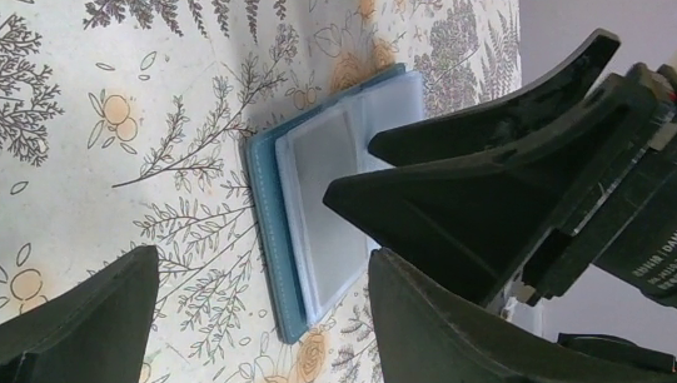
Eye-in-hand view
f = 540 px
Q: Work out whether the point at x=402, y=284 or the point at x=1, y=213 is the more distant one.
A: The point at x=1, y=213 is further.
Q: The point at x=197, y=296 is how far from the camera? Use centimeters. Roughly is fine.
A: The camera is 21 cm from the point at x=197, y=296.
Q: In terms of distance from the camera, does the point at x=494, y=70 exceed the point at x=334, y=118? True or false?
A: True.
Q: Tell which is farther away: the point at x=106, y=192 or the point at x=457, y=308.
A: The point at x=106, y=192 is further.
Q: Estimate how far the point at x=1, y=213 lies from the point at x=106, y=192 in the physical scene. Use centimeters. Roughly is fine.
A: The distance is about 3 cm.
